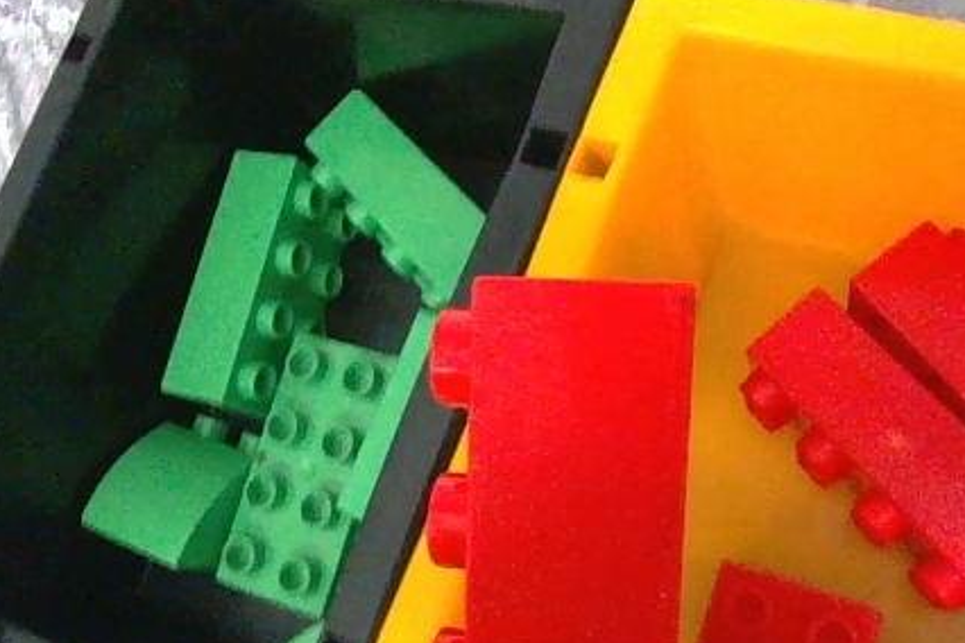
**If the image is given a quarter turn counterclockwise, would the red lego at column 798, row 641 end up above or below the green brick at column 291, row 535?
A) above B) below**
A)

**In a mirror-image copy of the picture, is the green lego at column 266, row 281 farther right than the red lego at column 798, row 641?
A) yes B) no**
A)

**In an unaltered print of this photo, which half, left or right, should you tell a friend to check for the green lego at column 266, row 281?
A) right B) left**
B)

**To push the green brick at column 291, row 535 off the farther of the photo's left and right edges, which side of it do I poke, left or right?
A) left B) right**
A)

